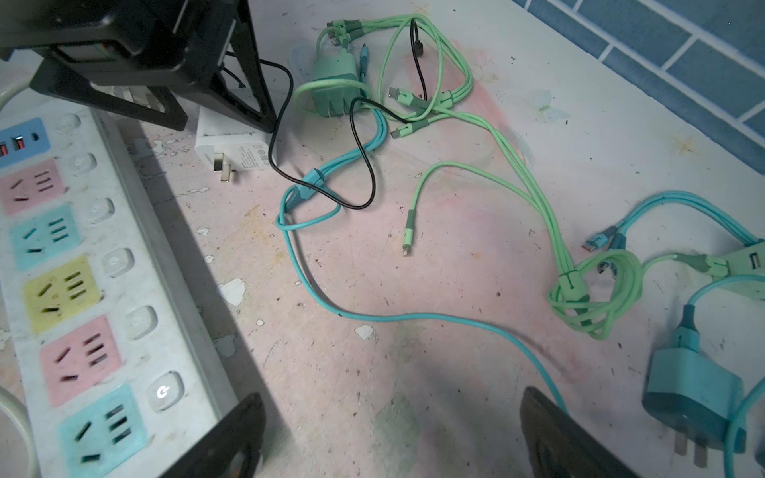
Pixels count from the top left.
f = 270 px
**Question:** Swiping the power strip seen at (128, 390) toward the gripper: left or right, from the camera's view?
a. left
b. right
**Answer:** b. right

**Question:** If x increases rightward in the image, is the image x of the green adapter seen at (333, 98) minus the image x of the power strip seen at (128, 390) negative or positive?
a. negative
b. positive
**Answer:** b. positive

**Question:** In a re-render with exponential distance fog, which would show stronger contrast, the power strip seen at (128, 390) or the green adapter seen at (333, 98)?
a. the power strip
b. the green adapter
**Answer:** a. the power strip

**Question:** If depth keying removed only the more distant of the green adapter seen at (333, 98) and the power strip seen at (128, 390), would the power strip seen at (128, 390) stay in the picture?
a. no
b. yes
**Answer:** b. yes

